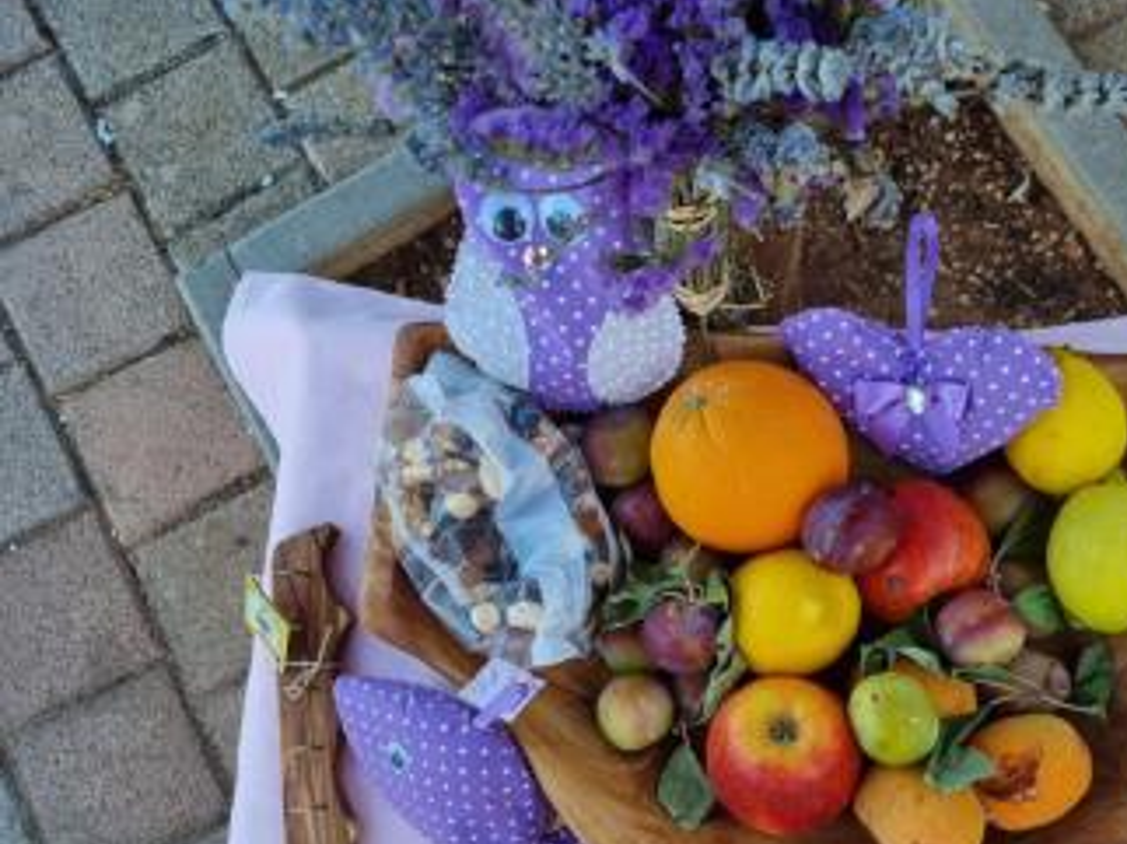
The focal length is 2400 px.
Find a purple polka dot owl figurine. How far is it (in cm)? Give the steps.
Location: (561, 267)
Edges: (516, 110), (600, 404)
Size in the image = sqrt((600 - 516)**2 + (404 - 110)**2) = 306 px
Real size ~ 14.2 cm
Distance = focal length * real size / size in the image = 2400 * 14.2 / 306 = 111.4 cm
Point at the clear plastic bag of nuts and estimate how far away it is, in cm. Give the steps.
Location: (495, 516)
Edges: (425, 369), (565, 660)
Size in the image = sqrt((565 - 425)**2 + (660 - 369)**2) = 323 px
Real size ~ 15.2 cm
Distance = focal length * real size / size in the image = 2400 * 15.2 / 323 = 112.9 cm
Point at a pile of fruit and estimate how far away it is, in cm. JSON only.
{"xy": [866, 611], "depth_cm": 114.4}
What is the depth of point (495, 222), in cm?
108.4
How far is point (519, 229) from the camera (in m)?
1.079
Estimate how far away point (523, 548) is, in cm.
113.0
